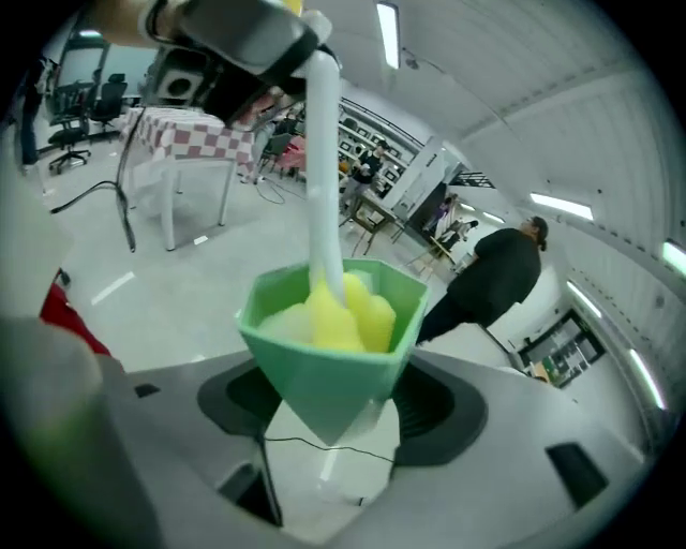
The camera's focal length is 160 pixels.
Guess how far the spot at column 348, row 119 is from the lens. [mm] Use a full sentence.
In this image, the depth of the spot at column 348, row 119 is roughly 2573 mm.
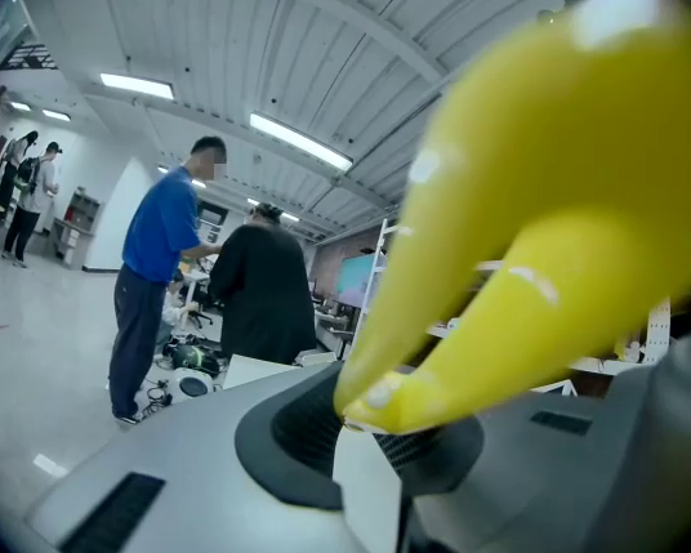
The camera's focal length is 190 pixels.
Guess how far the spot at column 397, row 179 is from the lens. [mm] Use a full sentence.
In this image, the depth of the spot at column 397, row 179 is roughly 2549 mm.
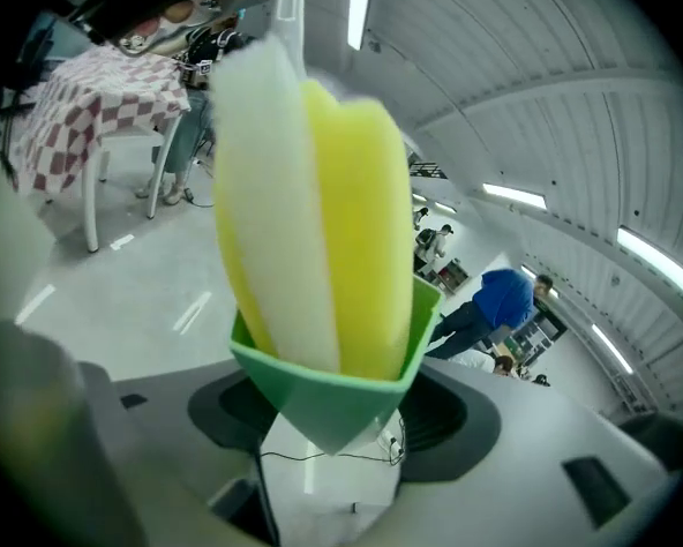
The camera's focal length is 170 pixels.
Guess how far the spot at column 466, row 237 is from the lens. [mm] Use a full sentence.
In this image, the depth of the spot at column 466, row 237 is roughly 4227 mm.
